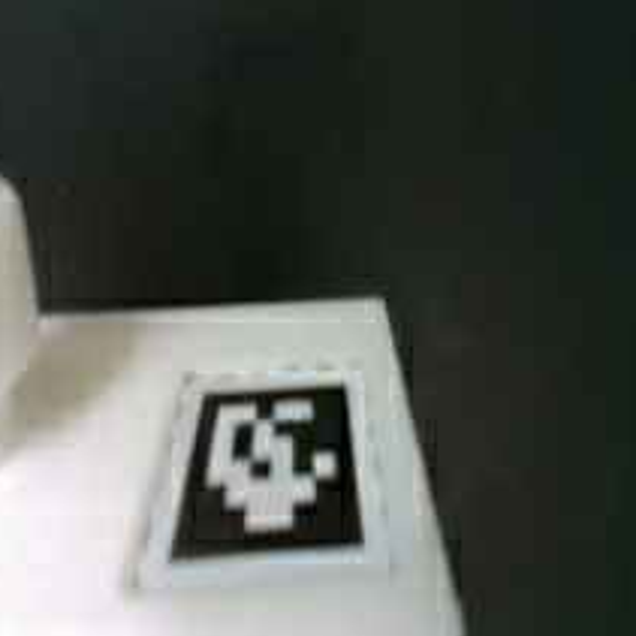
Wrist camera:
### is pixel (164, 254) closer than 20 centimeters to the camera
Yep

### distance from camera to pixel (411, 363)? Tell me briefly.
Roughly 14.1 centimeters from the viewpoint.

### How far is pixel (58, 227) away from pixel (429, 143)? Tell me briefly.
Estimated: 9.8 centimeters.

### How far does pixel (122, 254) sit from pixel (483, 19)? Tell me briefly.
approx 10.0 centimeters

